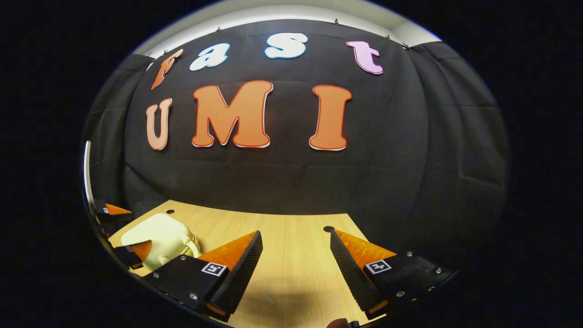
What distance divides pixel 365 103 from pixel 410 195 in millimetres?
502

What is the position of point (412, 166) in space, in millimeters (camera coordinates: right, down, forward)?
(537, -7, 488)

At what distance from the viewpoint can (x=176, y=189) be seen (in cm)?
61.3

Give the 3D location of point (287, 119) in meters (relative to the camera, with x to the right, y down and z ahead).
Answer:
(-0.016, -0.205, 0.516)

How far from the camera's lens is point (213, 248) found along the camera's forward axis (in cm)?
39.7

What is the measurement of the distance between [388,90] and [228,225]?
100.5cm

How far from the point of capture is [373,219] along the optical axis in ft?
2.23

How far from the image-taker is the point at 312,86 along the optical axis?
0.47 metres

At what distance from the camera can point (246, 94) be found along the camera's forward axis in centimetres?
47.1

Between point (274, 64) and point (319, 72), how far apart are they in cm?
18.3

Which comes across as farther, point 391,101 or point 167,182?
point 167,182

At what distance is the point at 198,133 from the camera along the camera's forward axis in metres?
0.51

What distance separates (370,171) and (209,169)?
729 millimetres

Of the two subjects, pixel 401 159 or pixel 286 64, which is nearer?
pixel 286 64

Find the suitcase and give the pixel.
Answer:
(160, 239)

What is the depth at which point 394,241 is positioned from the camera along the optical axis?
528mm

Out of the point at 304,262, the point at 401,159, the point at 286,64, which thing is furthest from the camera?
the point at 401,159

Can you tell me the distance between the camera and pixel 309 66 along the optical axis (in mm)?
441

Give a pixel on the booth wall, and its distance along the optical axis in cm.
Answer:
[292, 173], 59.9 cm
